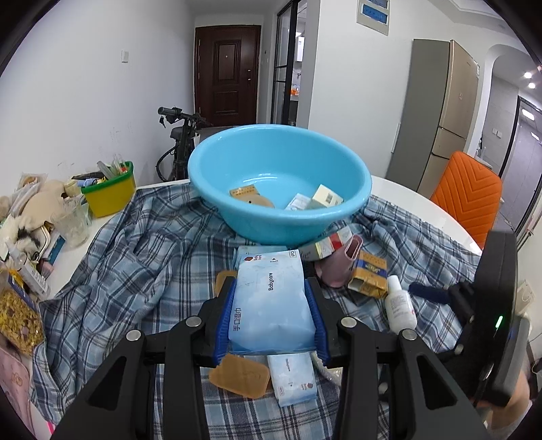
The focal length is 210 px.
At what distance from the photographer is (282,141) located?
43.1 centimetres

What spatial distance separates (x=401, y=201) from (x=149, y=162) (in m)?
1.633

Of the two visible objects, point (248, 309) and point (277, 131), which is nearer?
point (248, 309)

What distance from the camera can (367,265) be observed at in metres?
0.273

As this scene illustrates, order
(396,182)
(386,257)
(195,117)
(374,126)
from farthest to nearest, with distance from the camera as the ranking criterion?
1. (396,182)
2. (374,126)
3. (195,117)
4. (386,257)

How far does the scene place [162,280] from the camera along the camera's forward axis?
0.226 m

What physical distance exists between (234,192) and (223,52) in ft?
12.559

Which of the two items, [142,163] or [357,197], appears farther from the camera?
[142,163]

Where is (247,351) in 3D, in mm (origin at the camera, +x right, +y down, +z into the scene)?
(-11, 56, 83)

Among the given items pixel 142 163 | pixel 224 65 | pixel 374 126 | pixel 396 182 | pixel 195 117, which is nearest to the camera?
pixel 195 117

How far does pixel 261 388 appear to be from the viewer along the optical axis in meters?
0.164

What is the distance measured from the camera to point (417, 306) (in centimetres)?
24.8

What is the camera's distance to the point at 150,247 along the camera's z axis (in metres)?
0.308

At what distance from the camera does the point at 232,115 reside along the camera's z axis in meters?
3.473

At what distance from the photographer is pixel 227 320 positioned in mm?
87

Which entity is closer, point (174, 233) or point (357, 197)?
point (357, 197)

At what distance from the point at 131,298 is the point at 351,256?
0.296 metres

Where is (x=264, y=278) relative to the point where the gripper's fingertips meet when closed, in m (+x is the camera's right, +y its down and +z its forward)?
(-0.003, -0.008, -0.019)

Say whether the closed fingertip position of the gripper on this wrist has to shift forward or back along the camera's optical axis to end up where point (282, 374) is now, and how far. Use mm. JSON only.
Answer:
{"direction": "forward", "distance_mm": 42}

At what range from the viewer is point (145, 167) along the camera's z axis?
1287 millimetres

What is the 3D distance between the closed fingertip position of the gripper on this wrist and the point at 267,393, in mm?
145

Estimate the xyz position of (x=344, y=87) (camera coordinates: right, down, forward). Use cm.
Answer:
(57.1, -109.5, 126.3)

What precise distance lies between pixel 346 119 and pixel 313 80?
43.0 centimetres

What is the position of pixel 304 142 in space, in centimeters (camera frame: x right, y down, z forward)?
(7.2, -18.8, 42.2)

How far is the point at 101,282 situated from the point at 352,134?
1846 mm

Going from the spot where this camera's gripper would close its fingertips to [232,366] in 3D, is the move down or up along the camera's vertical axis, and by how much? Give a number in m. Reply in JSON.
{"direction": "down", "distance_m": 0.107}

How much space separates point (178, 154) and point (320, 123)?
3.572 ft
